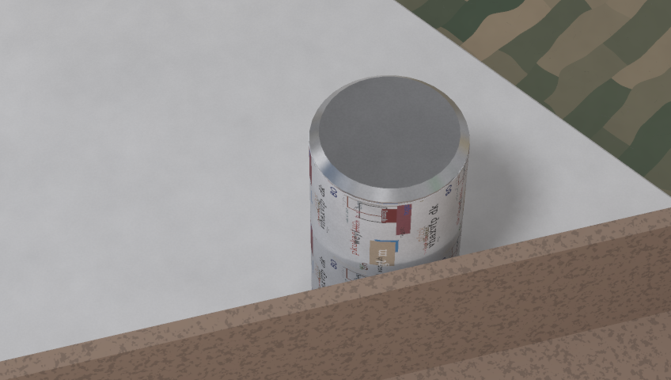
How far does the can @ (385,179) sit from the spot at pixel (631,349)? 164 mm
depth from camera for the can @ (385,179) 751 mm
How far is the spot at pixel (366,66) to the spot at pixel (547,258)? 194 mm
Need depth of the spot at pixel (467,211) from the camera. 891 mm
